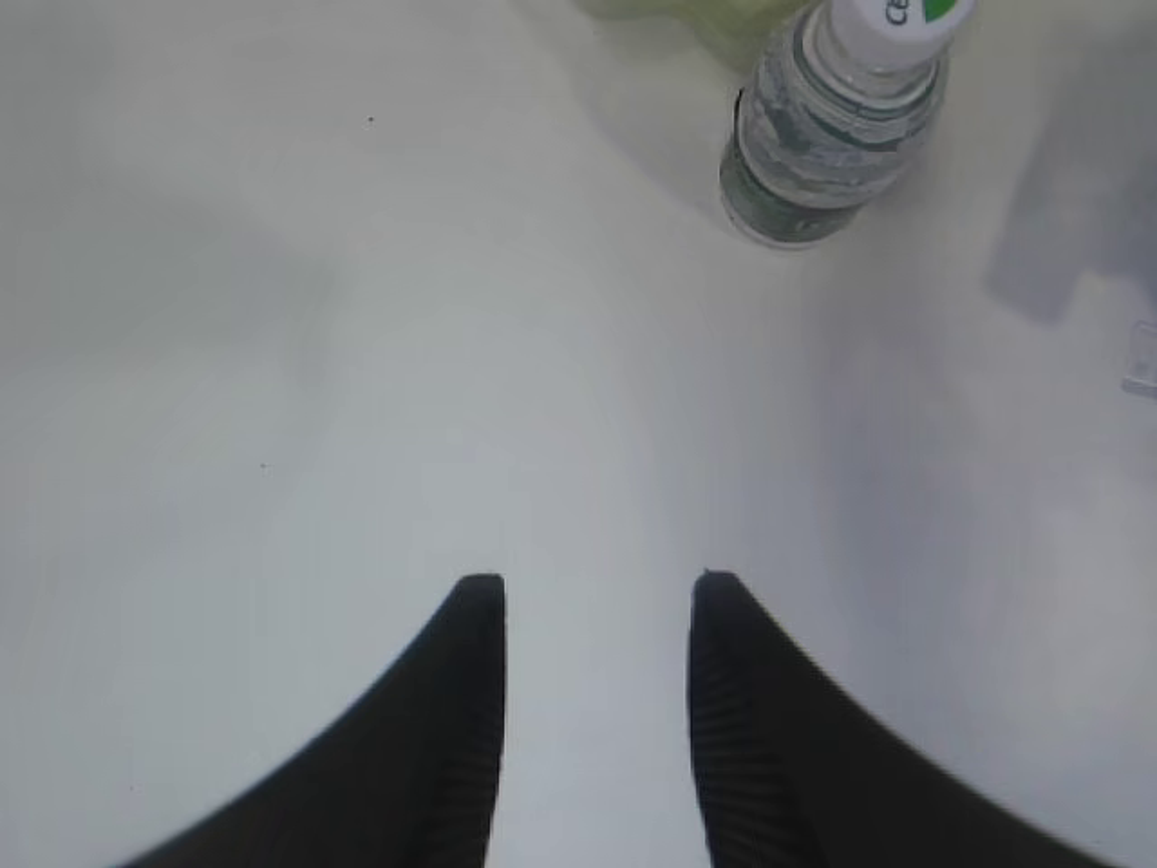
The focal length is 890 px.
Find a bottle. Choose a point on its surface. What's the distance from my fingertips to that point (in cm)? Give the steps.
Where the fingertips would meet: pixel (599, 666), depth ≈ 12.0 cm
Bottle: pixel (841, 100), depth ≈ 24.8 cm
Forward = object depth - fingertip depth = 24.8 - 12.0 = 12.8 cm
Right of the fingertips ≈ 7.0 cm
Down from the fingertips ≈ -12.0 cm
Straight-line distance = √(forward² + right² + down²) = √(12.8² + 7.0² + (-12.0)²) = 18.9 cm
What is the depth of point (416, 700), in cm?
8.5
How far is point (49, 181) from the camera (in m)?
0.415
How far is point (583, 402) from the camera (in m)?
0.392
